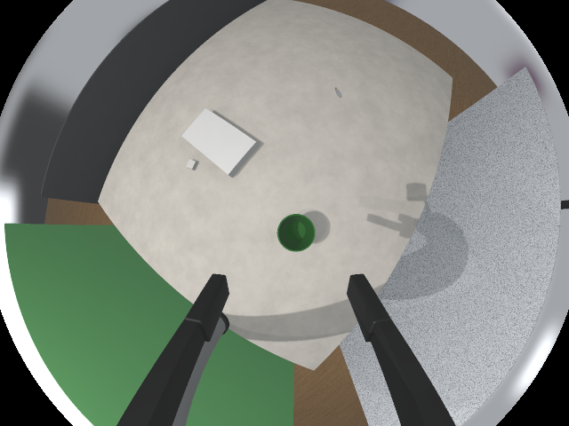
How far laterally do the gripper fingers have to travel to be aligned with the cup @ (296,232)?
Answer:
Should be 2.3 cm right.
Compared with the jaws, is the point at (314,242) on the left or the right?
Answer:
Pretty sure it's right.
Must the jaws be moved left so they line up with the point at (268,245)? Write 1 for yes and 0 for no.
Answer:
1
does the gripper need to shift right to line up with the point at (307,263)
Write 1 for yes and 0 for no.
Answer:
1
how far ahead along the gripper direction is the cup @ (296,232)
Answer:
Around 37.0 cm to go.
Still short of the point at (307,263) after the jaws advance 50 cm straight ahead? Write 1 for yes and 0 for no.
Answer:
0
